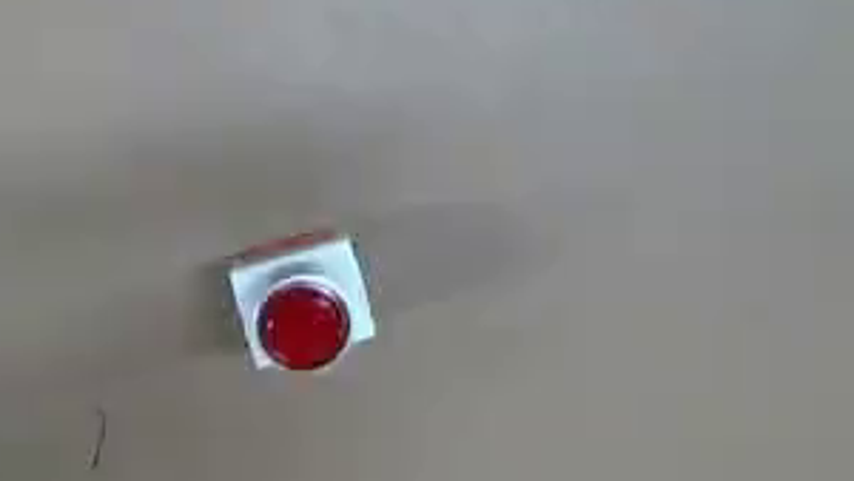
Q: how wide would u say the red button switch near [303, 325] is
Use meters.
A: 0.024
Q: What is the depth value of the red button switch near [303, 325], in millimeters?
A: 286
